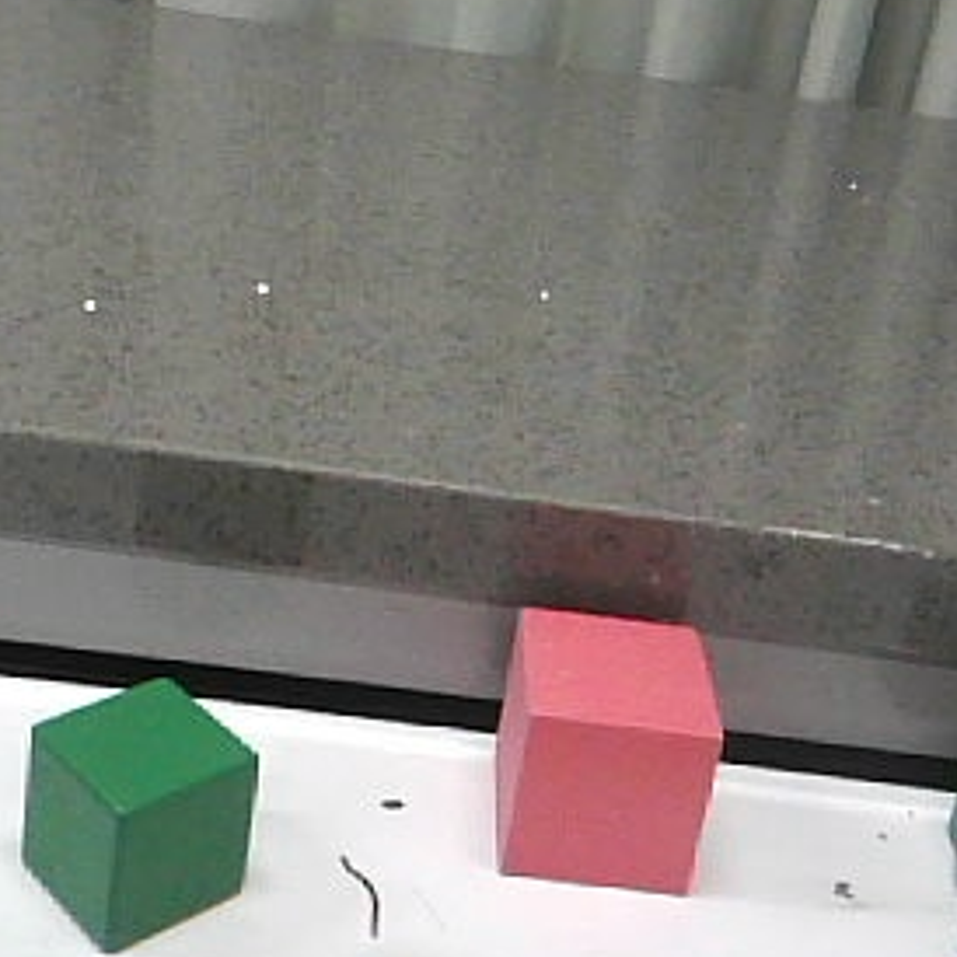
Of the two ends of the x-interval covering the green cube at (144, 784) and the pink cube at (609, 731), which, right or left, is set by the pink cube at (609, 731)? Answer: right
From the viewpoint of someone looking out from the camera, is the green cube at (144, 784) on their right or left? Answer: left
